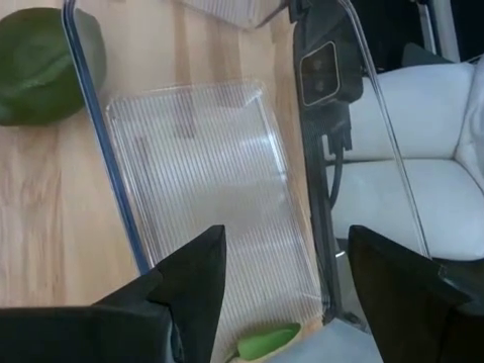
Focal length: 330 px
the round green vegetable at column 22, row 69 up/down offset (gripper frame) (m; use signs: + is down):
-0.05
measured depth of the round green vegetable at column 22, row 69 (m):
0.16
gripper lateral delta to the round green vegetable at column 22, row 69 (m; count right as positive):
-0.13
